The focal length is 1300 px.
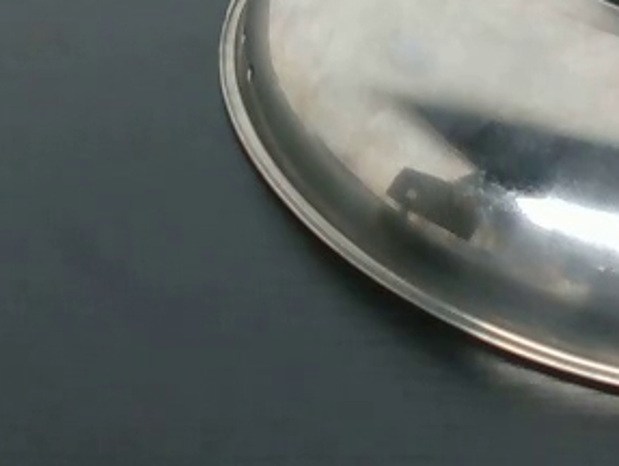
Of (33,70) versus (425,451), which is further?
(33,70)

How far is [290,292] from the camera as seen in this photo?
0.903ft

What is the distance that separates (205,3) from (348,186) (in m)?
0.094

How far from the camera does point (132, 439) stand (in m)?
0.240

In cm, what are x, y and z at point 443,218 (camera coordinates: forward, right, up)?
(27.4, 2.8, 0.3)

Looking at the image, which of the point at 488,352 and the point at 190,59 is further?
the point at 190,59

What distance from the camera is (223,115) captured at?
31.9 cm

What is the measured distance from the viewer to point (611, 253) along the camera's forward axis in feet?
0.870

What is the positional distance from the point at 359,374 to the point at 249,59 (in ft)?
0.330

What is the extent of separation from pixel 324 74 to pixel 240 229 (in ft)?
0.138

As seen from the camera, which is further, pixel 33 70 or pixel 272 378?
pixel 33 70

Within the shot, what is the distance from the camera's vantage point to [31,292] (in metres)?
0.264

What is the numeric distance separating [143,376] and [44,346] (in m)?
0.021

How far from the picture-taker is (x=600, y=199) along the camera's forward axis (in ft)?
0.873

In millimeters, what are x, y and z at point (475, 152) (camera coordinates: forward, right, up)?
(275, 35, 17)

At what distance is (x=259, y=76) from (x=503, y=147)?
71mm

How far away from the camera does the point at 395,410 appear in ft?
0.836

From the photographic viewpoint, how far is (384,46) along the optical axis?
0.298 m

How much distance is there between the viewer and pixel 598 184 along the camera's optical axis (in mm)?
268

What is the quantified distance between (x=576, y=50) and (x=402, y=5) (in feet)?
0.141

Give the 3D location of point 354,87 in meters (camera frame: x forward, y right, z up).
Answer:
(0.293, 0.010, 0.033)
